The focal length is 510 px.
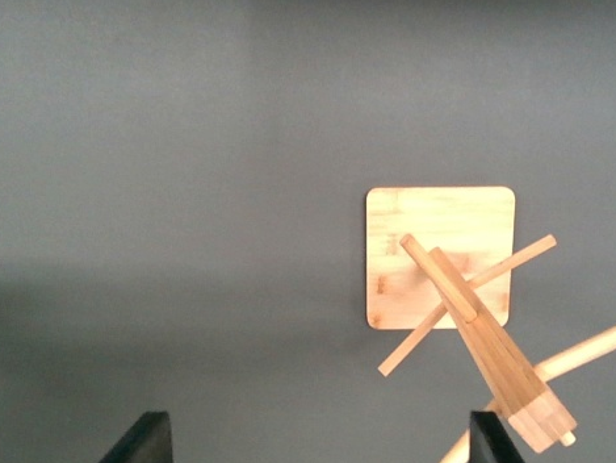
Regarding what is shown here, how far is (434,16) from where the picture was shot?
0.529 m

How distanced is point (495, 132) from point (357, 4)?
0.652 feet

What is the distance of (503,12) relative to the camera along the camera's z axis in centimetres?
52.3

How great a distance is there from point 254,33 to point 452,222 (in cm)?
29.2

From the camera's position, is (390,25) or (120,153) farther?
(120,153)

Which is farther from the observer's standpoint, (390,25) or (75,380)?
(75,380)

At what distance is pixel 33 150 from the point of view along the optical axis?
58.4 centimetres

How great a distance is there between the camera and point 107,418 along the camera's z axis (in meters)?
0.630

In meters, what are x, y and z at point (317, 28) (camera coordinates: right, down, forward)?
(0.011, -0.213, 0.541)

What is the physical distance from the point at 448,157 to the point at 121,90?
36.1 cm

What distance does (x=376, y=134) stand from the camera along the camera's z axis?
0.553 m

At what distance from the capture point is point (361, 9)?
0.534 metres

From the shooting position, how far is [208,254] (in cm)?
58.8

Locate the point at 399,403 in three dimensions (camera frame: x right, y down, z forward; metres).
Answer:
(0.111, 0.207, 0.600)

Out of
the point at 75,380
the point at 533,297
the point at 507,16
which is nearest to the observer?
the point at 507,16

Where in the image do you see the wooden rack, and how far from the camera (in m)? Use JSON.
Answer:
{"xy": [472, 313], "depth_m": 0.341}

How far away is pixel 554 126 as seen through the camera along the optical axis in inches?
21.12

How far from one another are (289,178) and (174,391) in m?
0.293
